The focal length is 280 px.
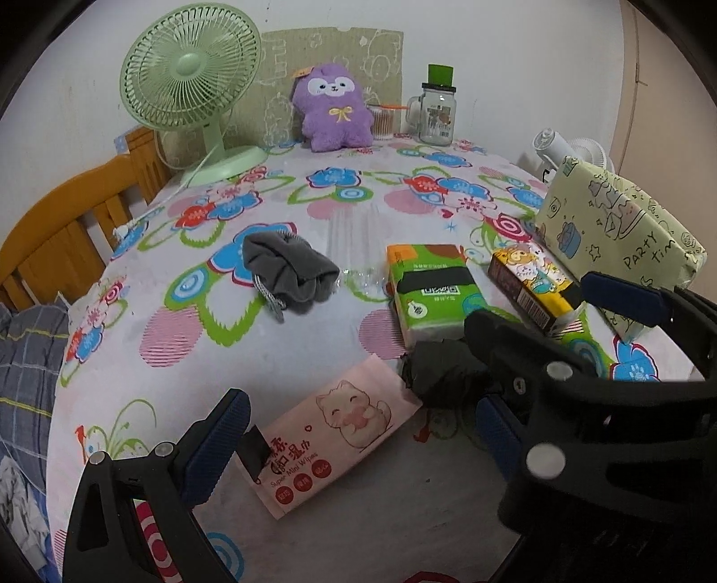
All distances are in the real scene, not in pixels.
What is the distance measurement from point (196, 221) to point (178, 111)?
18.2 centimetres

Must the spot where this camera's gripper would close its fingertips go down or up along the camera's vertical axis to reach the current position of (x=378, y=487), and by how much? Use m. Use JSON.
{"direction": "down", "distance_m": 0.044}

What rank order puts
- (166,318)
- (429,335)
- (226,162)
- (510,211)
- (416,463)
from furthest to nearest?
(226,162), (510,211), (166,318), (429,335), (416,463)

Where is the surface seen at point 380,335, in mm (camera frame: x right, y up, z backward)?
(12, -13, -166)

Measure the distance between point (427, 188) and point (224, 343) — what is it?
0.947 ft

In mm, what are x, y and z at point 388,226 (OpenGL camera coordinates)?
(25, 81, -249)

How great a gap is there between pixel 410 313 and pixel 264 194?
271mm

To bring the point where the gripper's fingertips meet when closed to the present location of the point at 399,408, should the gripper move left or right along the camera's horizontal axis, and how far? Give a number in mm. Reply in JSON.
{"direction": "right", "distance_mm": 19}

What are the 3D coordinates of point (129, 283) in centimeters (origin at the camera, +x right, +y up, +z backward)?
(-23.4, 3.1, -20.5)

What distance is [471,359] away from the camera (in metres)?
0.12

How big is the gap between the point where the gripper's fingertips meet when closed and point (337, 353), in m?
0.03

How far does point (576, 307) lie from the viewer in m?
0.15

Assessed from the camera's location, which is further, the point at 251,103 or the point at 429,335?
the point at 251,103

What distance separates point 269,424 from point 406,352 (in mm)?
85

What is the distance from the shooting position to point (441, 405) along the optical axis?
124 mm

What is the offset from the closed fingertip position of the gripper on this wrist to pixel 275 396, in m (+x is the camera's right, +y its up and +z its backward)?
(-0.045, -0.009, -0.008)

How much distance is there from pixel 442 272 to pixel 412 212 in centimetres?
12.8

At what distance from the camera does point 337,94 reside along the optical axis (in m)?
0.39

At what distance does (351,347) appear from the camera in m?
0.16

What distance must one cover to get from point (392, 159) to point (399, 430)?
1.351 ft

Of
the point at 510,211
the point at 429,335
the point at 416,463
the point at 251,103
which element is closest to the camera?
the point at 416,463

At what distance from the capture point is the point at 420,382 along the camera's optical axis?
0.12 m

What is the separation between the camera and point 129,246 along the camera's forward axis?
254 mm

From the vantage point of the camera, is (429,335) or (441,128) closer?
(429,335)

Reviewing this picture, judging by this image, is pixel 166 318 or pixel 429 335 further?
pixel 166 318

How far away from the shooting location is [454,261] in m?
0.17

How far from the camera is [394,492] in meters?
0.10
